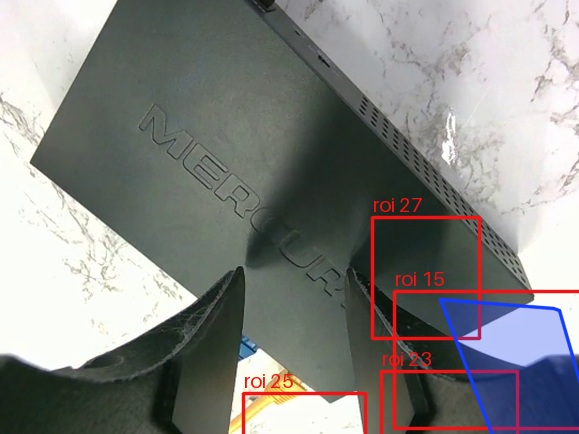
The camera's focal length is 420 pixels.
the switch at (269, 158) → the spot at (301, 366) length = 9.4cm
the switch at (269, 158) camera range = 13.4cm
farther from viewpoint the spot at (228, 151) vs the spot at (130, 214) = the spot at (130, 214)
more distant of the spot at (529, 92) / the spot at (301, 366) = the spot at (301, 366)
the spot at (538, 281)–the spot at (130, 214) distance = 16.0cm
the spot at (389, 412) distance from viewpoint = 8.0cm
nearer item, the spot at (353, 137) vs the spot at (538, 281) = the spot at (353, 137)
